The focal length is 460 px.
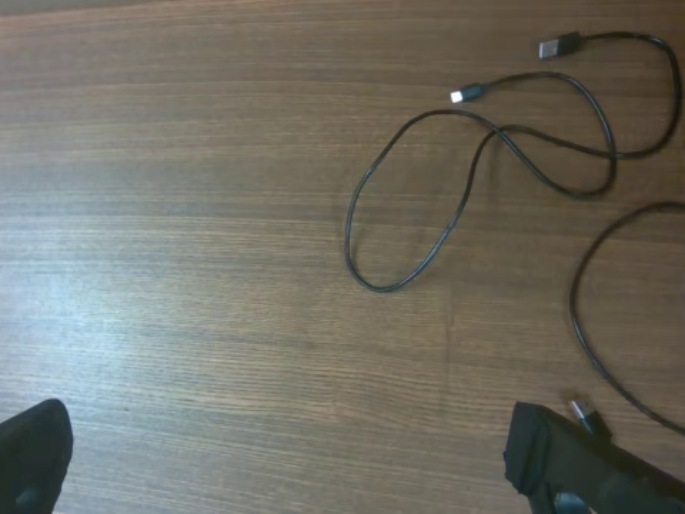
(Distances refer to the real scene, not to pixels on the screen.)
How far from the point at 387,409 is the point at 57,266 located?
0.973 ft

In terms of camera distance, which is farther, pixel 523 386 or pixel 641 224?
pixel 641 224

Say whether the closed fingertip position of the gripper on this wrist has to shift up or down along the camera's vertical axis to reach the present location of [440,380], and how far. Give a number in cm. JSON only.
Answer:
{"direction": "down", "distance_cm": 5.2}

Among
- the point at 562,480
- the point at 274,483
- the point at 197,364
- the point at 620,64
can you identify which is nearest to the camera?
the point at 562,480

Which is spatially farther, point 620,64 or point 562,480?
point 620,64

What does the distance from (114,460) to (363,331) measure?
0.682ft

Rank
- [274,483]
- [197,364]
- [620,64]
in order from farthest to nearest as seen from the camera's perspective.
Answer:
[620,64], [197,364], [274,483]

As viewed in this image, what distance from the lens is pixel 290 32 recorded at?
0.428 meters

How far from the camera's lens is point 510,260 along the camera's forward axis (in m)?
0.354

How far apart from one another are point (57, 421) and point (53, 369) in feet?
1.067

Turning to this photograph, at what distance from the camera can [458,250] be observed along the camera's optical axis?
35.8cm

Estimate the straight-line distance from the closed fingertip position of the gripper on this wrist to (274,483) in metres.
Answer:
0.258

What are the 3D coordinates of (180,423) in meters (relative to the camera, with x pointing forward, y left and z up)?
(0.333, 0.120, -0.124)

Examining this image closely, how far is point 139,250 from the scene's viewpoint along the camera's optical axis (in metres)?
0.374

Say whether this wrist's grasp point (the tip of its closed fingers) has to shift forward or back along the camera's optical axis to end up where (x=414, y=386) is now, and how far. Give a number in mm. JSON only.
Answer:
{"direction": "forward", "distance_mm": 238}

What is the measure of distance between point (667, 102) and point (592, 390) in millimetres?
233

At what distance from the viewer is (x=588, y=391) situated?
325mm

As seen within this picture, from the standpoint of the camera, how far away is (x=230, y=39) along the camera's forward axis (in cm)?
43.1

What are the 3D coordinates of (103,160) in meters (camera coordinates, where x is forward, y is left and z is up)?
(0.402, 0.219, 0.088)

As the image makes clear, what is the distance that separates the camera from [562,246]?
35.4 centimetres

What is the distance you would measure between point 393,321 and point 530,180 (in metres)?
0.153

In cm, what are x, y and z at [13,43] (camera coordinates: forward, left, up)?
(45.1, 34.7, 22.6)

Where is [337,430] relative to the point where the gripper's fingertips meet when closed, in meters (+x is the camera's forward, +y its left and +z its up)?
(0.232, -0.006, -0.087)

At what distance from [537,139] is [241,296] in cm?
26.4

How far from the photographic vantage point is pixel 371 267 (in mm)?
358

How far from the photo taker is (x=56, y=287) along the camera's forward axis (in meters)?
0.369

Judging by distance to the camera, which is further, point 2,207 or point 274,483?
point 2,207
